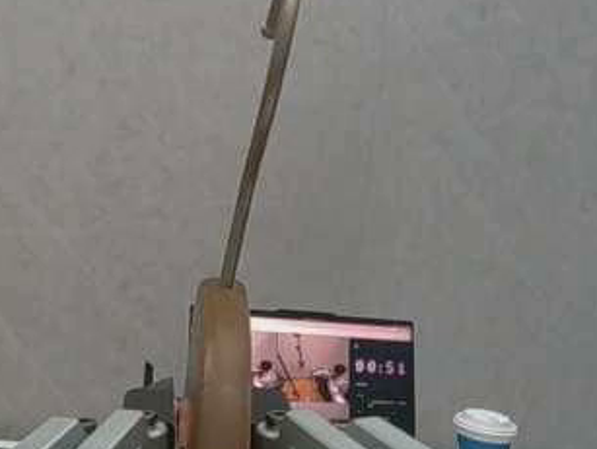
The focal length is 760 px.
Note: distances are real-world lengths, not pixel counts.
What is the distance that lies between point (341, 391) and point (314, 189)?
13.53 inches

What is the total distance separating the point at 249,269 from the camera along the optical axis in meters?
1.247

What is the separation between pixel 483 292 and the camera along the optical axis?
1377 millimetres

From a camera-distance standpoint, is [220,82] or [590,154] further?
[590,154]

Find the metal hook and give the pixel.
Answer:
[267, 98]

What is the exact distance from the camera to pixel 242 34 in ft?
4.020

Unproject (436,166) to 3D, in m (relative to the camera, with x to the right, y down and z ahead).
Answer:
(0.225, -0.098, 1.339)

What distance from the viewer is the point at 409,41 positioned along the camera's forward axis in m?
1.312

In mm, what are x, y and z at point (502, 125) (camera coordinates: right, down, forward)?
(338, -168, 1372)

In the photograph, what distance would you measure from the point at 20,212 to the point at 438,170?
27.26 inches

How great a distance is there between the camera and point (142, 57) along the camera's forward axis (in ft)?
3.868

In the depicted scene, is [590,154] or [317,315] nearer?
[317,315]

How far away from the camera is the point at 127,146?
117.8 centimetres

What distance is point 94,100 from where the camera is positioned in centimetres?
115.9

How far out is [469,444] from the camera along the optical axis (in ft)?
3.901

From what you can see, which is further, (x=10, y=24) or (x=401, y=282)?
(x=401, y=282)

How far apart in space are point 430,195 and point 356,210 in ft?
0.434

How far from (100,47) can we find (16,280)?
38.7 cm
